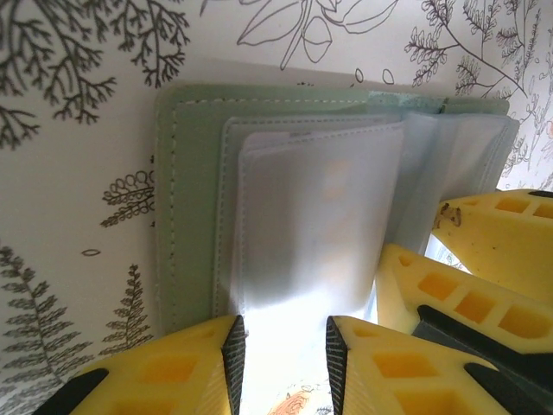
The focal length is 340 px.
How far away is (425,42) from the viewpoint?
104 mm

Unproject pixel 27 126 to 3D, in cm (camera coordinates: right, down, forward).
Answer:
(-4.1, -1.3, 5.4)

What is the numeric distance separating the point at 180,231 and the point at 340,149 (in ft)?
0.15

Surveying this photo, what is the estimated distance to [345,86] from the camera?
9.2 cm

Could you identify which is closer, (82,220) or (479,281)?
(82,220)

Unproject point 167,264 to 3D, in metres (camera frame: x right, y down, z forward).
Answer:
(-0.027, 0.013, 0.080)

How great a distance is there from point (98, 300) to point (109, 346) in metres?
0.01

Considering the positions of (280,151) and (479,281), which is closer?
(280,151)

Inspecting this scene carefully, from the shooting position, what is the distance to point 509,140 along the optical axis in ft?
0.47

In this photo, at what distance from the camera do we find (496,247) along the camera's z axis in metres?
0.13

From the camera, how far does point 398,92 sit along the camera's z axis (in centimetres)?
10.7

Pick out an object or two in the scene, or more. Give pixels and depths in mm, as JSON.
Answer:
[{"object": "open card holder", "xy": [186, 216], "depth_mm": 77}]

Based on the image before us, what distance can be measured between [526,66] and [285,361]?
0.17m

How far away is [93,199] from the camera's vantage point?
65mm

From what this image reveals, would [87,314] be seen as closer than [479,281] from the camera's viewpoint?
Yes

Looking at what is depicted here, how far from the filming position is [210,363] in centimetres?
6.4

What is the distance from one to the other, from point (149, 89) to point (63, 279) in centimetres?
4.2

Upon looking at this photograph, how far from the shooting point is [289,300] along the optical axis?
4.13 inches
